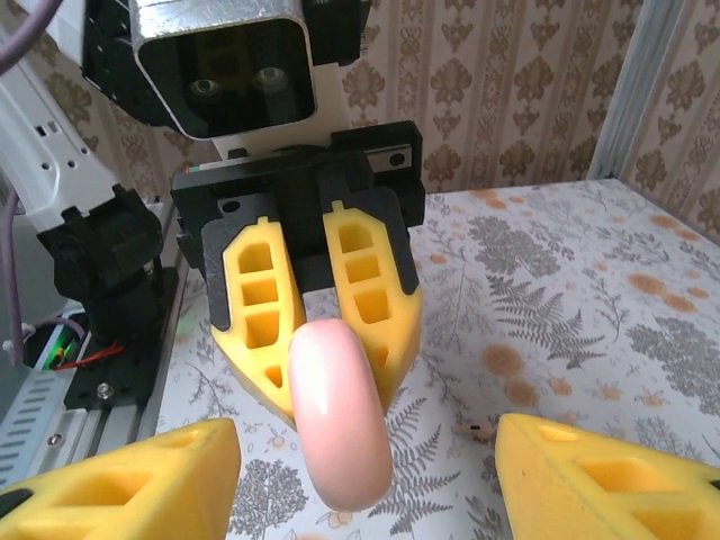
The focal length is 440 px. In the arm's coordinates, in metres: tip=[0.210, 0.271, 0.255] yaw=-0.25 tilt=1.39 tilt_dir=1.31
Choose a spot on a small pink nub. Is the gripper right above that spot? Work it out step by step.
Small pink nub: pixel (335, 399)
Going straight down, the gripper lands at: (367, 473)
Error right in the image ≈ -0.008 m
Error up in the image ≈ 0.011 m
Image right, in the arm's axes = (cos(yaw), sin(yaw)) = (cos(-0.25), sin(-0.25)) = (0.969, -0.247)
Image up, in the arm's axes = (-sin(yaw), cos(yaw)) = (0.247, 0.969)
Move = error right × image right + error up × image up = -0.008 × (0.969, -0.247) + 0.011 × (0.247, 0.969) = (-0.005, 0.013) m
Target = tip + move = (0.210, 0.271) + (-0.005, 0.013) = (0.205, 0.284) m
Length of the move = √((-0.005)² + 0.013²) = 0.014 m
Lined up (within 0.02 m)? 0.014 < 0.02, so yes
